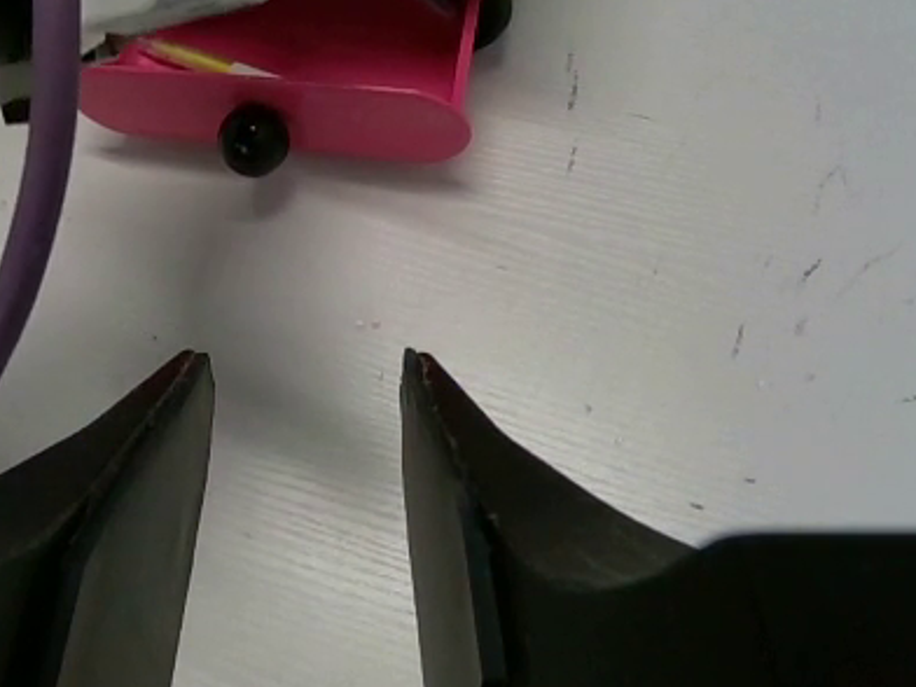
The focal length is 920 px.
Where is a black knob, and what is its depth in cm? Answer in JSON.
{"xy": [253, 136], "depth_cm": 37.8}
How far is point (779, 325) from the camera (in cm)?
35.8
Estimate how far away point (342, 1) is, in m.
0.44
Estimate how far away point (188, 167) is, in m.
0.43
